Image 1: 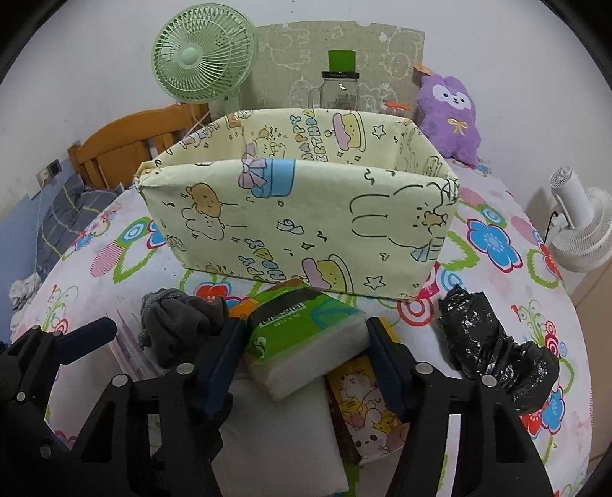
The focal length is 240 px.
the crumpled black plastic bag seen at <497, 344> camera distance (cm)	10
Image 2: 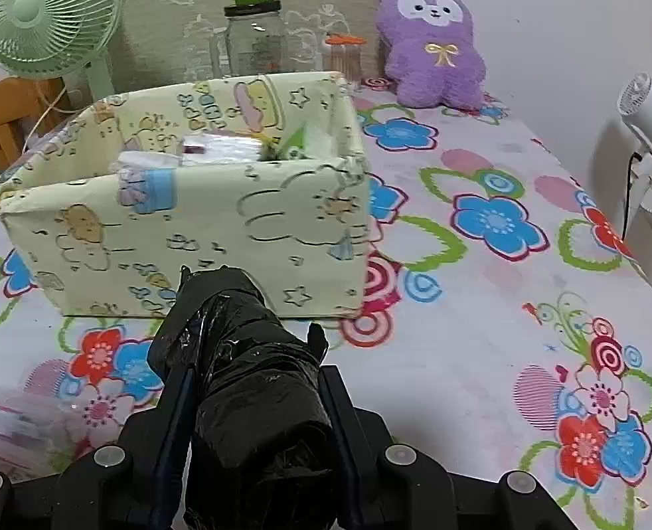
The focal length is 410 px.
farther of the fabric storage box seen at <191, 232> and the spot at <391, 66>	spot at <391, 66>
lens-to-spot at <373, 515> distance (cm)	7
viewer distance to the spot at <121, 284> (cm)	20
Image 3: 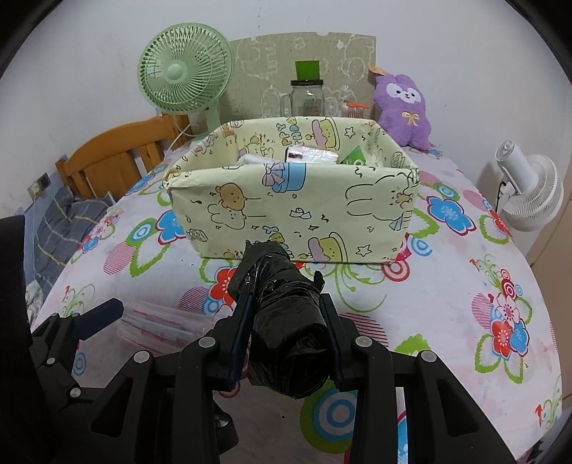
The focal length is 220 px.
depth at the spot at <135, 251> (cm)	24
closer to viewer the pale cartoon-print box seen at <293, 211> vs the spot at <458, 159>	pale cartoon-print box seen at <293, 211>
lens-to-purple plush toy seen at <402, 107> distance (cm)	37
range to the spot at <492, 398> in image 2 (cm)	19
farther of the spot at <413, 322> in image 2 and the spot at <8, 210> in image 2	spot at <413, 322> in image 2
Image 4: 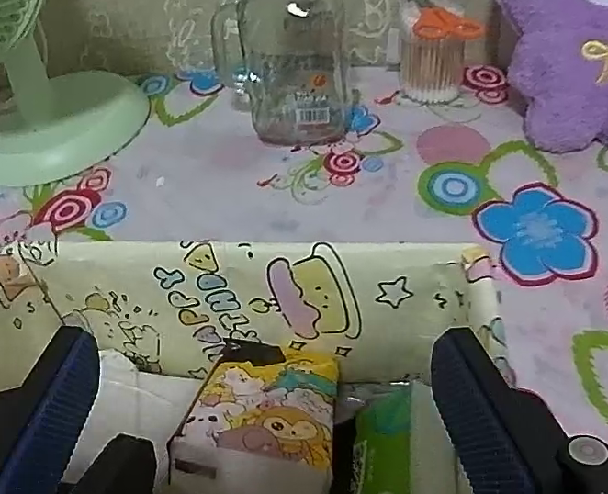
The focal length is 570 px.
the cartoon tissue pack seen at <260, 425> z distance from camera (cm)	18
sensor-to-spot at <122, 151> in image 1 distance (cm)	64
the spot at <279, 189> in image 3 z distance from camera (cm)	14
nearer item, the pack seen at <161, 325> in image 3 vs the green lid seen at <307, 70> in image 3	pack
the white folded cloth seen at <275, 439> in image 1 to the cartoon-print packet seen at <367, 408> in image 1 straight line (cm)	5
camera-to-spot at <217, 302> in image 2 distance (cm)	12
